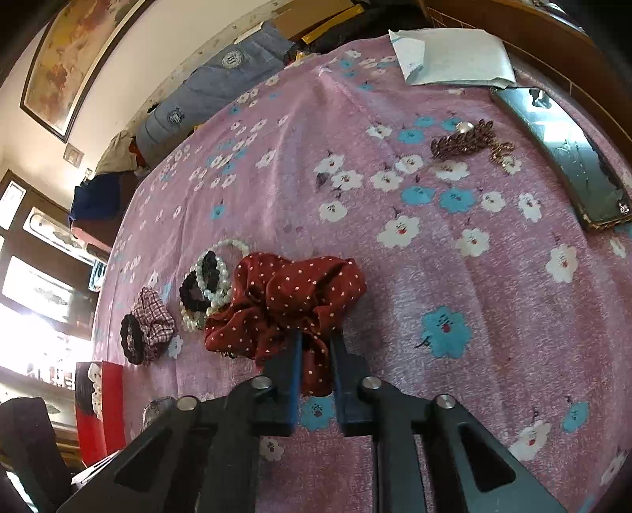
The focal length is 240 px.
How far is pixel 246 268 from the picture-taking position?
14.4 centimetres

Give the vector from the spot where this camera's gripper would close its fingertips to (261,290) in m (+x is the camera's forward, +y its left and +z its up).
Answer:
(0.002, 0.029, 0.027)

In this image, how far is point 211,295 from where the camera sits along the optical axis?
176 millimetres

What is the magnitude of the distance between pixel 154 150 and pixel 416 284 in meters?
1.976

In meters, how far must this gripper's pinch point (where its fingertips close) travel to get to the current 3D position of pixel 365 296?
0.037

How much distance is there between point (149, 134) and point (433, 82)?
1.933 meters

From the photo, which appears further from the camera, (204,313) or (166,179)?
(166,179)

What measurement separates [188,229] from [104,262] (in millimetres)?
1919

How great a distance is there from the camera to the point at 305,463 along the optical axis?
110 millimetres

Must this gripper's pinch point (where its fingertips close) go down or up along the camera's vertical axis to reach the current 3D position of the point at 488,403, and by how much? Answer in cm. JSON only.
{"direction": "down", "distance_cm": 2.7}

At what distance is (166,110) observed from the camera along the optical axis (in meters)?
1.159

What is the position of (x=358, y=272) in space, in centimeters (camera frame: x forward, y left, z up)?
(11.8, -2.3, 0.0)

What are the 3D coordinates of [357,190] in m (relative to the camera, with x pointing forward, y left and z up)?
(0.164, -0.032, 0.058)

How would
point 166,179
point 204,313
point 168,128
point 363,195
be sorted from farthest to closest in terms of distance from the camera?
point 168,128 > point 166,179 > point 204,313 > point 363,195

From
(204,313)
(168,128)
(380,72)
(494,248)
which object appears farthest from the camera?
(168,128)

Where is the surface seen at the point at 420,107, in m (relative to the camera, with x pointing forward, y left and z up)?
(0.165, -0.098, 0.148)

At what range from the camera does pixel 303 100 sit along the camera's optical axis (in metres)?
0.257

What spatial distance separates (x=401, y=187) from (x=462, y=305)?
86 millimetres

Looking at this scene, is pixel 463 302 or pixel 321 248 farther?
pixel 321 248

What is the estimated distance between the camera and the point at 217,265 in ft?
0.592

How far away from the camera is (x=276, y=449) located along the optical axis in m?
0.121

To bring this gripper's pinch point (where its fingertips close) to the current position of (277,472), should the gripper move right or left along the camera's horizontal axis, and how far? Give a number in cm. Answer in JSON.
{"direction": "left", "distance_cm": 2.3}

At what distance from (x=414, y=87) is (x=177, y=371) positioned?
366mm

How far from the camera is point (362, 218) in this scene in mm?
154

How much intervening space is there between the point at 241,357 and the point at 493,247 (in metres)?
0.176

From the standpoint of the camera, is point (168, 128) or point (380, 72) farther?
point (168, 128)

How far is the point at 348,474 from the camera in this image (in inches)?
3.83
